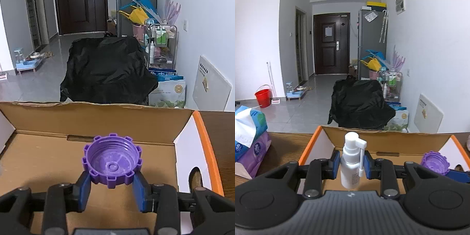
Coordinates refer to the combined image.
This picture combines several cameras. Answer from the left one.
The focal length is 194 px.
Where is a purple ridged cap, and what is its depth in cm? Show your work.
Location: (111, 161)
Edge pixels: (84, 154), (140, 167)
Apparent span = sqrt((140 - 84)^2 + (167 - 154)^2) = 57 px
Actual span ≈ 4.7 cm
Distance = focal length * actual span / apparent span = 194 * 4.7 / 57 = 16.0 cm
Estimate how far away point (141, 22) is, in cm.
202.1
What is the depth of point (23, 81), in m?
2.271
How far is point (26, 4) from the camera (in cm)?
247.1
